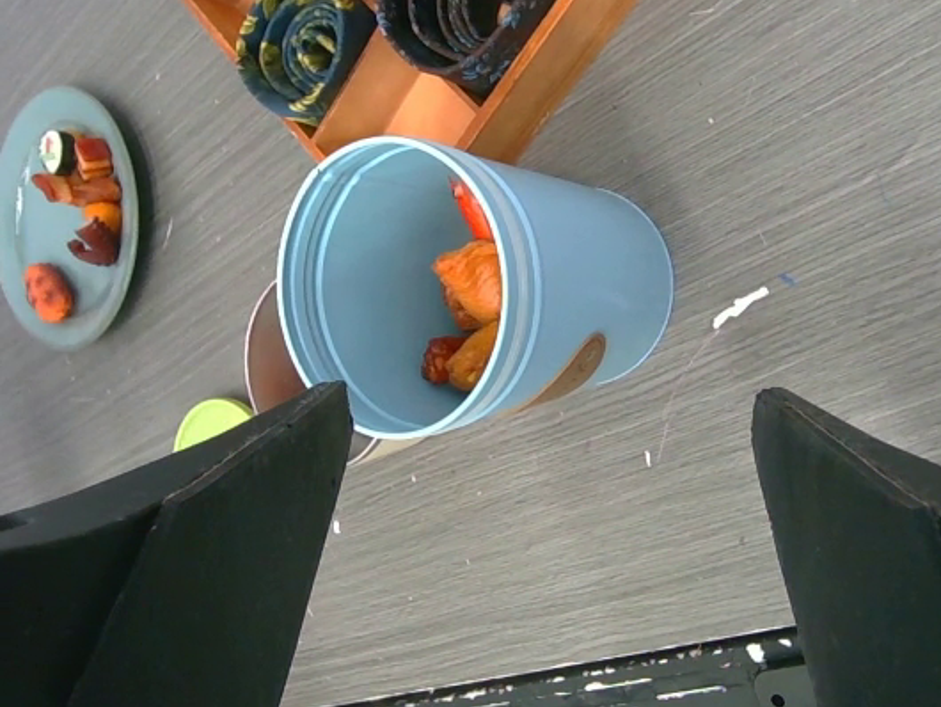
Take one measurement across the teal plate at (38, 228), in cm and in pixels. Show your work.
Actual size: about 21.6 cm
Edge pixels: (69, 87), (69, 349)
Size in the image = 349 - 87 = 262 px
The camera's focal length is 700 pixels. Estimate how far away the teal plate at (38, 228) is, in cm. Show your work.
Distance from the camera = focal length * actual size / size in the image = 700 * 21.6 / 262 = 57.7 cm
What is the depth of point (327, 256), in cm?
27.6
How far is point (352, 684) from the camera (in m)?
0.470
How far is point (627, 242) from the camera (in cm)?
30.9
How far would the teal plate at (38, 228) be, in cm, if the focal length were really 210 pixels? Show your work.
Distance from the camera = focal length * actual size / size in the image = 210 * 21.6 / 262 = 17.3 cm
